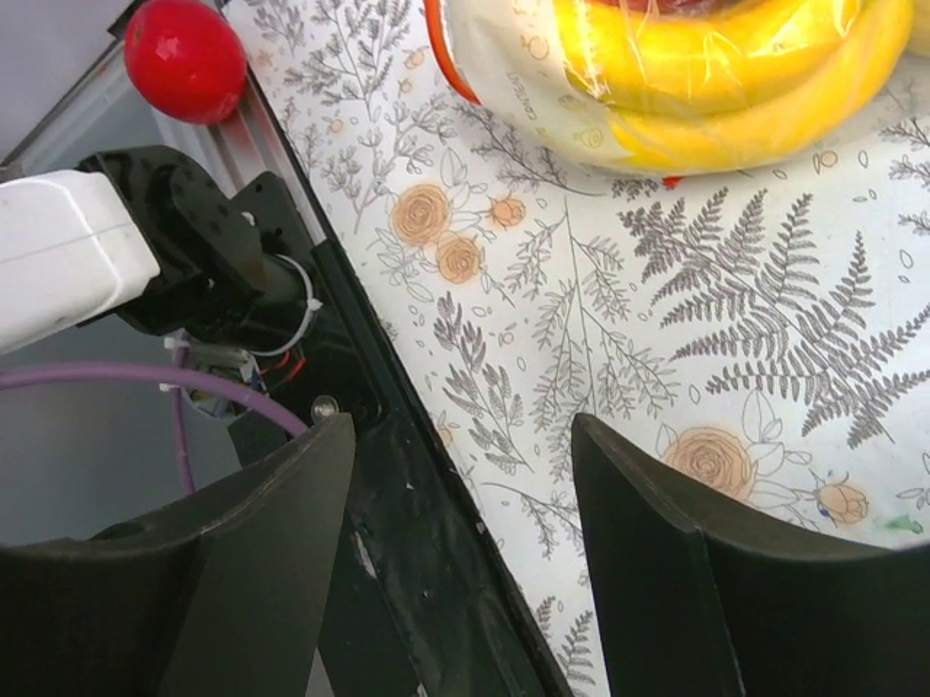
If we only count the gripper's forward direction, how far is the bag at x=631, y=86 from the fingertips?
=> Around 14.5 centimetres forward.
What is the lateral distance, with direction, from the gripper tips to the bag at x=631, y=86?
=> 6.6 centimetres right, roughly.
